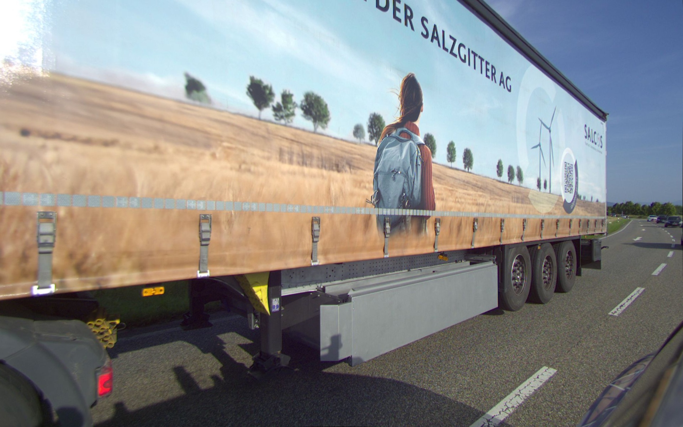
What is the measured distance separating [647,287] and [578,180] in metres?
2.71

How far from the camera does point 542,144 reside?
561cm

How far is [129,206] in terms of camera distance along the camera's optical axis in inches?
66.5

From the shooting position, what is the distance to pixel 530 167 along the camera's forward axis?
17.2 ft

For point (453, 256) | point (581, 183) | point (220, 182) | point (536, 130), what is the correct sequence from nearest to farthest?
point (220, 182)
point (453, 256)
point (536, 130)
point (581, 183)

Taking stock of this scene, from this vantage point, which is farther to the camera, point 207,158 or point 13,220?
point 207,158

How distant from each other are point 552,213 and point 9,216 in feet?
22.4

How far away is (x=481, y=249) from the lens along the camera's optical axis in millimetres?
4959

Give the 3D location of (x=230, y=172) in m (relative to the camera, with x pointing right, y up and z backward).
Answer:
(-0.73, 0.24, -2.43)

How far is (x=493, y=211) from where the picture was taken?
436cm

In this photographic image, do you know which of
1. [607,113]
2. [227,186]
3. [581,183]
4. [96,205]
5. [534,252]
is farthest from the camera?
[607,113]

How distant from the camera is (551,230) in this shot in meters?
5.88

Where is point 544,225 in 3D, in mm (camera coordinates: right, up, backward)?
(3294, -238, -5611)

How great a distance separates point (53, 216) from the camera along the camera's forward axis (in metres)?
1.79

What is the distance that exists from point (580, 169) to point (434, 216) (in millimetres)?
5036

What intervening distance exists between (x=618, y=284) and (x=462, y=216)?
5777 millimetres

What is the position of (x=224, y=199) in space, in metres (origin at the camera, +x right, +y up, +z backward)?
(-0.64, 0.05, -2.02)

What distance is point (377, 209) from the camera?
3330 mm

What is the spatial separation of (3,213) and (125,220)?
54 centimetres

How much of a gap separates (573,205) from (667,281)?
3590mm

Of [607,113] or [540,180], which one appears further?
[607,113]

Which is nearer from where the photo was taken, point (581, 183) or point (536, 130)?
point (536, 130)

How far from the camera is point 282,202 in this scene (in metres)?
2.27
